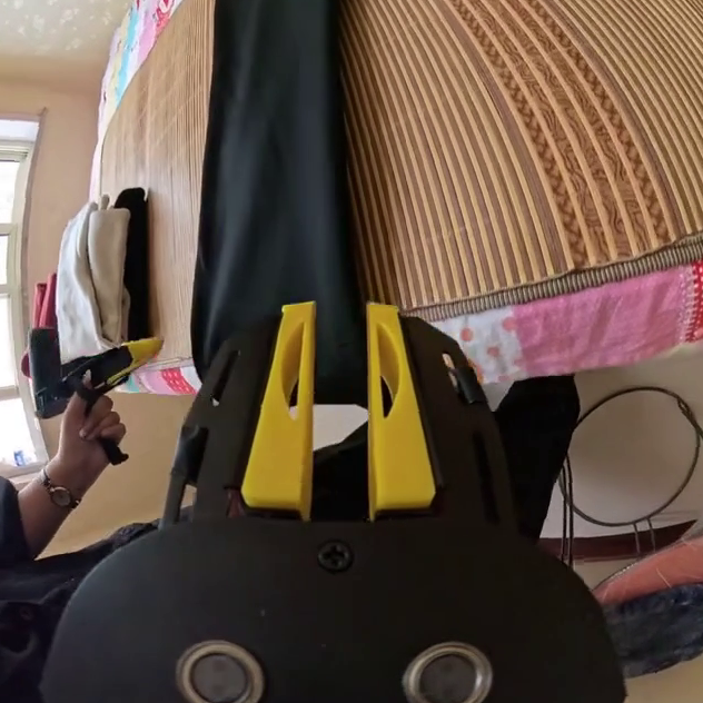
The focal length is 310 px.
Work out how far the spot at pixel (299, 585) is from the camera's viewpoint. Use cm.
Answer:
About 4.4 centimeters.
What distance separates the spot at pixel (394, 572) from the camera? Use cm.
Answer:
About 4.7 centimeters.
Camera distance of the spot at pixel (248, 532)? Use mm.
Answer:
About 51 millimeters.
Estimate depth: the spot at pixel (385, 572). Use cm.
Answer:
About 4.7 centimeters.
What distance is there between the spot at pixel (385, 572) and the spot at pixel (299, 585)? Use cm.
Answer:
About 1.4 centimeters.
